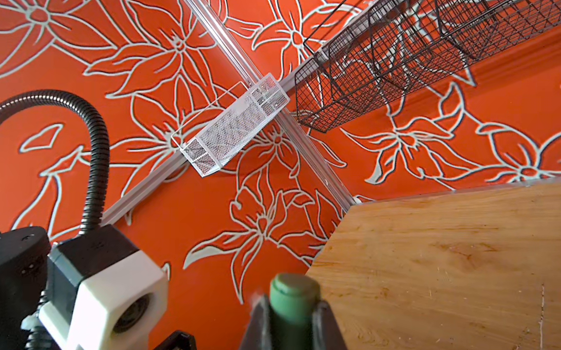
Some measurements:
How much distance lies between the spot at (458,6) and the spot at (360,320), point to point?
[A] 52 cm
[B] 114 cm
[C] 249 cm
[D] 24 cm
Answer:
[A] 52 cm
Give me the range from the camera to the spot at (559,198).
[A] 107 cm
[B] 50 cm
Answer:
[B] 50 cm
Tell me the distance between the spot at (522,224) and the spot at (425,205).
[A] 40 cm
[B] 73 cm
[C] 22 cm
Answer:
[C] 22 cm
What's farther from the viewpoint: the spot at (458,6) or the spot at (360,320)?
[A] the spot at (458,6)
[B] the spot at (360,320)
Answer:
[B] the spot at (360,320)
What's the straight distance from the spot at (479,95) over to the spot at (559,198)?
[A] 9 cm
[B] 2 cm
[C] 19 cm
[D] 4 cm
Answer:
[C] 19 cm
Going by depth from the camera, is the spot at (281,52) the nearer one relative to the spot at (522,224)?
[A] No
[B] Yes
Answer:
[A] No
